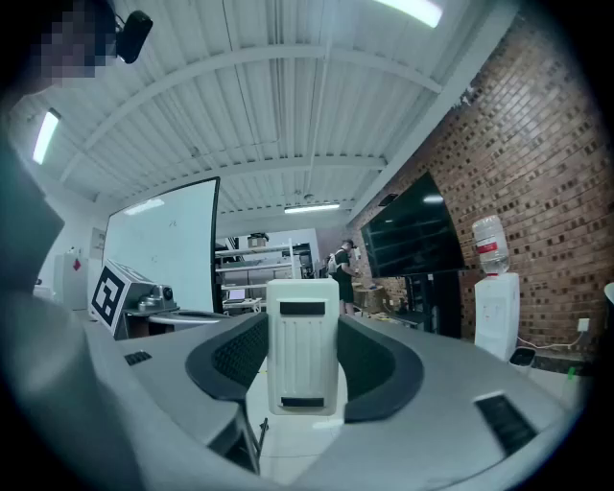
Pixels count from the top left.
The real-world distance between the spot at (x=378, y=291) and the spot at (x=244, y=141) is approximately 3.0 meters.
From where the picture was taken, the spot at (x=378, y=291) is about 2.3 meters away.
The spot at (x=250, y=219) lies at a distance from the spot at (x=253, y=148) of about 1.7 meters.
In this image, the depth of the spot at (x=248, y=183) is roughly 2.2 meters.
From the viewpoint of this photo, the spot at (x=253, y=148) is 1.6 meters away.
From the camera's viewpoint, the closer of the spot at (x=322, y=367) and the spot at (x=379, y=195) is the spot at (x=322, y=367).
